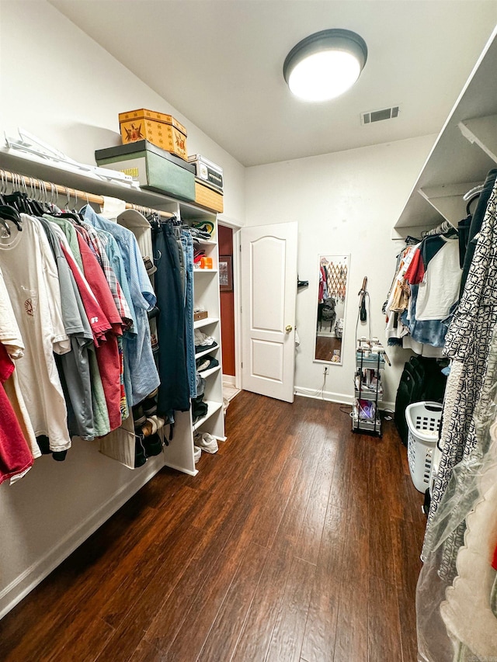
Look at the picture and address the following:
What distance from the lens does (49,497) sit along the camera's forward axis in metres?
1.30

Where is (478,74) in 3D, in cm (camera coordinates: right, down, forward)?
(62, -69, 69)

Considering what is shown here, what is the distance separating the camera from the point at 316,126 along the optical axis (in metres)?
2.17

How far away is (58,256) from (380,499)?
227 cm

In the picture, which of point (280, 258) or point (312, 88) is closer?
point (312, 88)

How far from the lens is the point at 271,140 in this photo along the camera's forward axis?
7.99 feet

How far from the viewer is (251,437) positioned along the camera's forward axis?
8.02 feet

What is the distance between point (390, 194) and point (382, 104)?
2.71 feet

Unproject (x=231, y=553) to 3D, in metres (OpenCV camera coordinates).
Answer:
(-0.10, 1.23, 1.41)

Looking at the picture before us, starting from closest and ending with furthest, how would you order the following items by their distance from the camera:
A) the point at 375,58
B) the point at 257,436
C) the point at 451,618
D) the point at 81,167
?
the point at 451,618 → the point at 81,167 → the point at 375,58 → the point at 257,436

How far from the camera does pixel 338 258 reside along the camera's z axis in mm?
2848

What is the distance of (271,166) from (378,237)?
145 centimetres

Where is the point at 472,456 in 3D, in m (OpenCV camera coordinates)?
(0.66, 0.37, 0.75)

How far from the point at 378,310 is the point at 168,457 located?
252cm

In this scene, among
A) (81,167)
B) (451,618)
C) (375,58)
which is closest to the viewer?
(451,618)

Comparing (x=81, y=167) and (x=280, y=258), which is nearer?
(x=81, y=167)

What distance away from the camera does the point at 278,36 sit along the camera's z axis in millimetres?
1372

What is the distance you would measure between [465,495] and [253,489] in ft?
4.76

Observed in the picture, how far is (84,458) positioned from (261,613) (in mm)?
1176

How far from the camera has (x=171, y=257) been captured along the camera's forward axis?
57.5 inches

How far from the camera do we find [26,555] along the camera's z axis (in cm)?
123

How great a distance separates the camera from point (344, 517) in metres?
1.61
